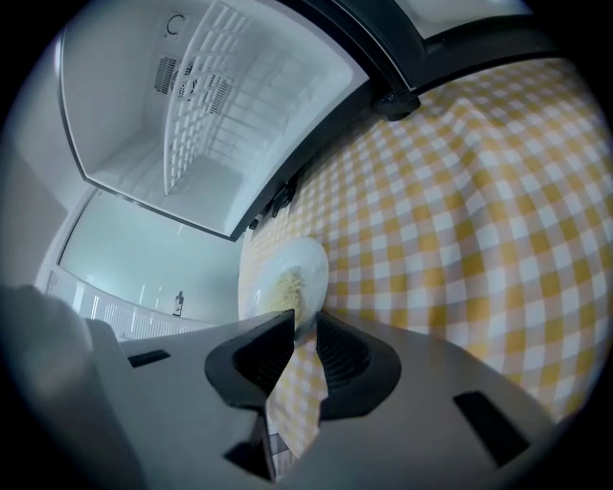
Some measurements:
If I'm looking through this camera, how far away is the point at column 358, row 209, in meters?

0.113 meters

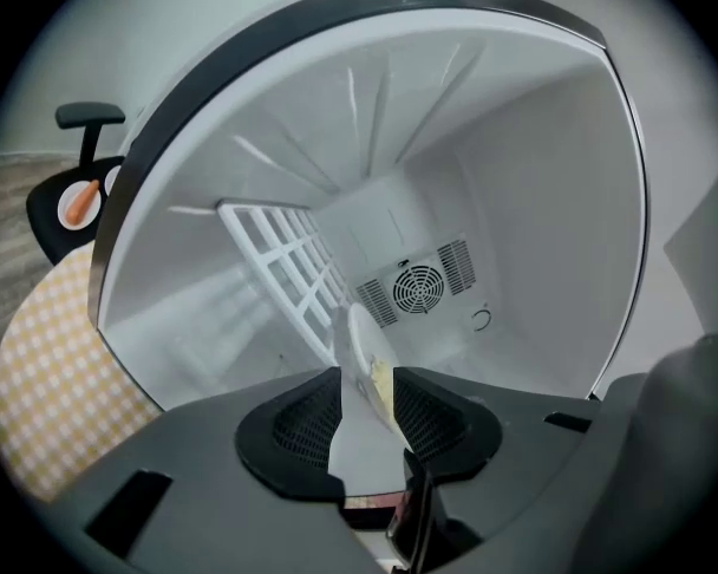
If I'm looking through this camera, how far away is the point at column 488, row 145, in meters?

0.129 meters

